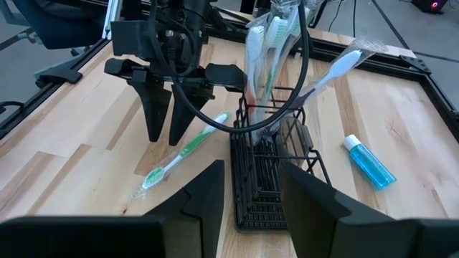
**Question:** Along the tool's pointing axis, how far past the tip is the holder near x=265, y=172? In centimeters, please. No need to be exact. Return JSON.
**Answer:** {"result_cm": 18}

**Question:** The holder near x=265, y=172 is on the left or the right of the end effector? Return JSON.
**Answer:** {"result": "right"}

